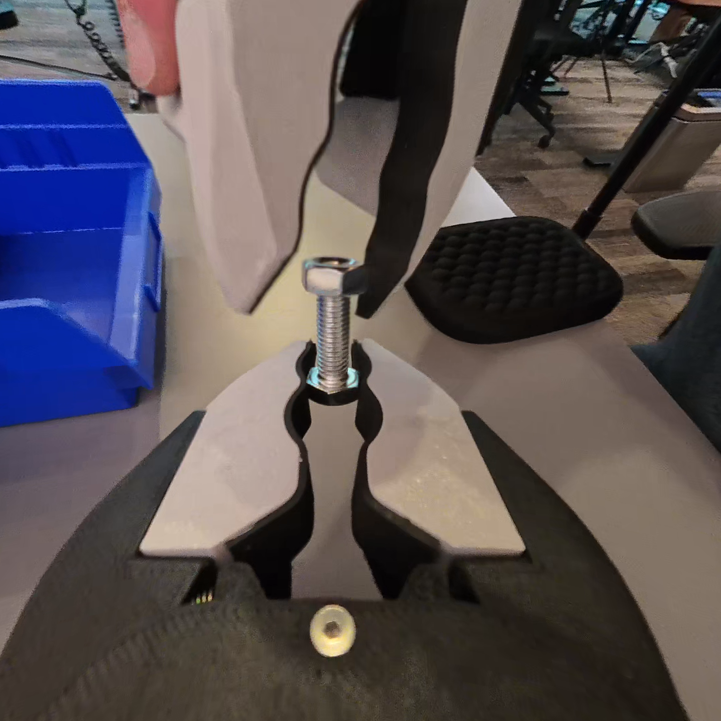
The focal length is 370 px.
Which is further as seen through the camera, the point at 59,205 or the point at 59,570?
the point at 59,205

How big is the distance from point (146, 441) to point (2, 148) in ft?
0.783

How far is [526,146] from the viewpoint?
2.316m

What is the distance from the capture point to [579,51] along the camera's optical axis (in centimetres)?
221.8

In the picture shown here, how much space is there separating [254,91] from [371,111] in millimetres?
66

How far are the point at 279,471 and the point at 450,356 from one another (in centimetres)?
21.9

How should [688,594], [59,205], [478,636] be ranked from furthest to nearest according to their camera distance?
[59,205] → [688,594] → [478,636]

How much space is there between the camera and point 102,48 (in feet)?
6.197

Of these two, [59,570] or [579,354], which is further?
[579,354]

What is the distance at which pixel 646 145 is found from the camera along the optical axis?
2.005 ft

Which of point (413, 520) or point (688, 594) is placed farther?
point (688, 594)

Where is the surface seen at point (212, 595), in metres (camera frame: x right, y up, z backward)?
(-0.025, -0.040, -0.058)

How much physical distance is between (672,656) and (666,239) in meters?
0.325

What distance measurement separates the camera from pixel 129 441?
202 millimetres

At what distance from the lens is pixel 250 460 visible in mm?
76

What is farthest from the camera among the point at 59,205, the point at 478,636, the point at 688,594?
the point at 59,205

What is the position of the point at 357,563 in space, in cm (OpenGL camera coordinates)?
(-0.3, -10.4, -18.3)

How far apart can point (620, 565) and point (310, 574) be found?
167mm

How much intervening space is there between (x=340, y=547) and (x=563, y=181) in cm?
241.9

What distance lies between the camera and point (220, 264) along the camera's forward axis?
7.9cm

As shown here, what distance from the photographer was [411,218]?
0.357 feet

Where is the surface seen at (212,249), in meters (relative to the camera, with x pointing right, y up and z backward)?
(-0.032, 0.024, -0.078)

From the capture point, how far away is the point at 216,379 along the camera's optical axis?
0.236 metres
